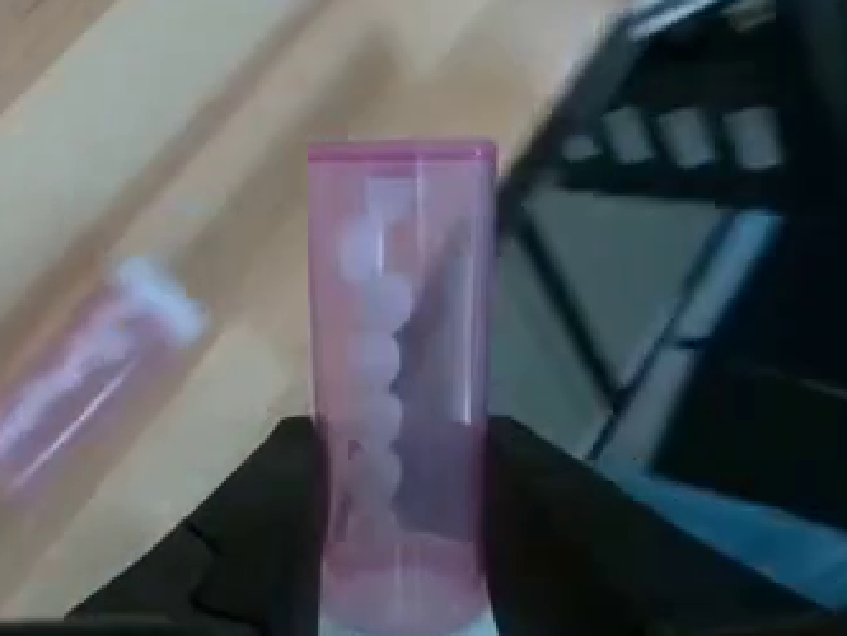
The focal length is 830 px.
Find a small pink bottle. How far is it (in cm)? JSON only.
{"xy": [400, 194], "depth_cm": 9.1}
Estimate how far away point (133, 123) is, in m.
0.217
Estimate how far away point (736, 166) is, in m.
0.519
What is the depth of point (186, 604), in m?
0.061
